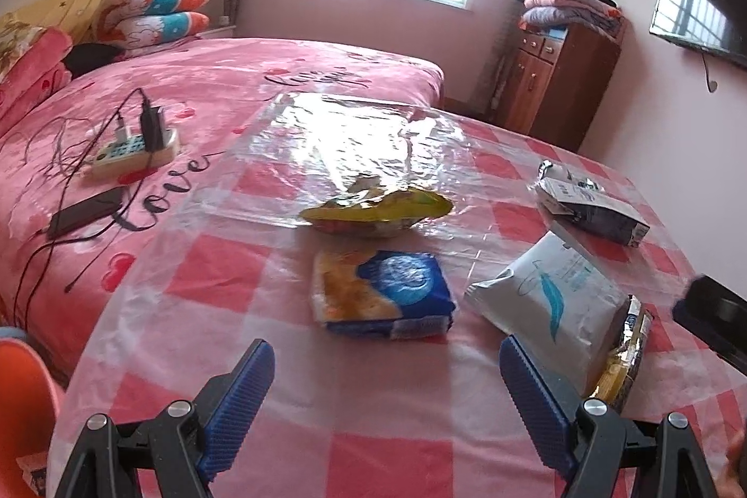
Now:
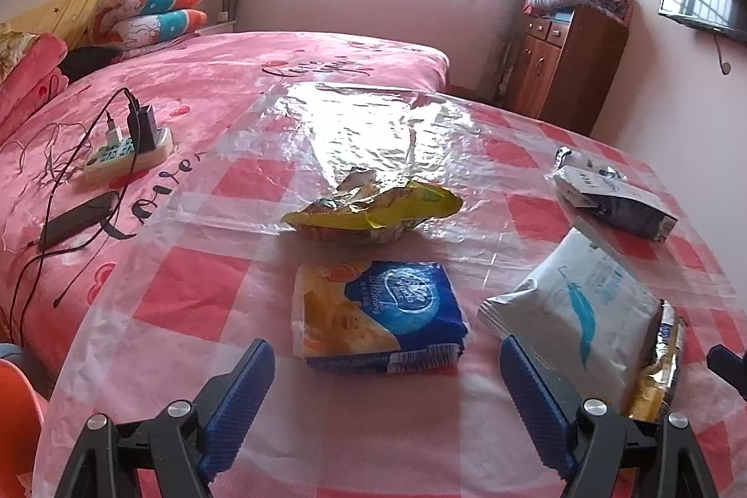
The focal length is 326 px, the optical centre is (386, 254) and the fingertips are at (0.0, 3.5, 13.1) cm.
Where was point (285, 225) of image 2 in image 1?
[302, 220]
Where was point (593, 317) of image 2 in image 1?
[561, 300]
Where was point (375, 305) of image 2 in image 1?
[382, 282]
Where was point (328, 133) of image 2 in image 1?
[334, 142]
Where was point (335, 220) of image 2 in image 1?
[349, 214]
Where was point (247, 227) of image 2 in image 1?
[267, 220]
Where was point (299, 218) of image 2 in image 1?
[316, 212]
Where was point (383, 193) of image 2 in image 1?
[388, 194]
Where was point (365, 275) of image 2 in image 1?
[372, 260]
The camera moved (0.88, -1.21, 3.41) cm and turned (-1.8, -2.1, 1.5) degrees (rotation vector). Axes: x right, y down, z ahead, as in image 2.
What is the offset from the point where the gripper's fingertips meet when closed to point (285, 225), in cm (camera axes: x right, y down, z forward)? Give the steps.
Same point in image 1: (302, 220)
Lens distortion: small
Corrected for the turn = (302, 220) rotated by (1.8, 2.1, -1.5) degrees = (313, 212)
Parallax in x = 313 - 285 = 28 px
Pixels from centre = 313 - 386 = -73 px
Depth = (focal length * move right - pixels from centre * move ahead) / parallax = (326 * 0.88 - (-73) * 3.41) / 28 = (286.88 - (-248.93)) / 28 = 535.81 / 28 = 19.1 cm
Right of the camera ≈ -6.1 cm
Down from the camera ≈ -1.7 cm
From the fingertips = (right, down, depth) - fingertips = (-6.1, -1.7, 19.1) - (0.0, 3.5, 13.1) = (-6.1, -5.2, 6.0) cm
Would closing now pinch that exact spot? no
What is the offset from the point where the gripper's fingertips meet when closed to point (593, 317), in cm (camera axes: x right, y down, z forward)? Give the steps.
Same point in image 1: (561, 300)
Lens distortion: too large to triangulate
Depth by eye ≈ 14.2 cm
Right of the camera ≈ 10.7 cm
Down from the camera ≈ 3.3 cm
From the fingertips = (right, down, depth) - fingertips = (10.7, 3.3, 14.2) - (0.0, 3.5, 13.1) = (10.7, -0.2, 1.1) cm
Would closing now pinch that exact spot? no
